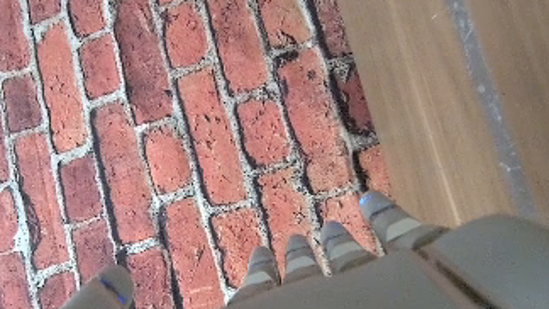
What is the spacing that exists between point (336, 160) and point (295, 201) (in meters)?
0.073

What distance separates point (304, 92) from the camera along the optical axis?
530 millimetres

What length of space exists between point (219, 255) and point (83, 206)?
8.35 inches

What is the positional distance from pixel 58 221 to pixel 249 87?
33.3cm

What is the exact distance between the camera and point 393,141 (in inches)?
18.02

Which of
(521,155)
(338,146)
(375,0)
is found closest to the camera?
(521,155)

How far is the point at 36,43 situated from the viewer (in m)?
0.564

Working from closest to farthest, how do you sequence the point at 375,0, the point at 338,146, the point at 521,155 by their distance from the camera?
the point at 521,155
the point at 375,0
the point at 338,146

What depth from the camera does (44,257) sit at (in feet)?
1.669

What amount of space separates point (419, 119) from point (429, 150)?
0.089 ft

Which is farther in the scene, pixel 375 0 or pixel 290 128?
pixel 290 128

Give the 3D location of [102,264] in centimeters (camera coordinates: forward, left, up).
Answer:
(50.3, 24.6, -14.4)

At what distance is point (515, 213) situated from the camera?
0.819 feet

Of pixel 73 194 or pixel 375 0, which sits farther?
pixel 73 194

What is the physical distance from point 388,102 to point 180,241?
1.012ft

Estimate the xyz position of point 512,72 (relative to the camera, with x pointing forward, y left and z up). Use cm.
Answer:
(21.9, -12.2, 3.8)

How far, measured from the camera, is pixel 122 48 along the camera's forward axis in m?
0.553

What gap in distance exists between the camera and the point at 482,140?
0.267 m

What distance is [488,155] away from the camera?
0.859 ft

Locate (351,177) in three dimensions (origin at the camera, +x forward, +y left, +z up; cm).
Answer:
(51.2, -9.8, -2.9)

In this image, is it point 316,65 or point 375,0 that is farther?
point 316,65

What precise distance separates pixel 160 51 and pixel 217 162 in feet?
0.577

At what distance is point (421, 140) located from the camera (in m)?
0.374
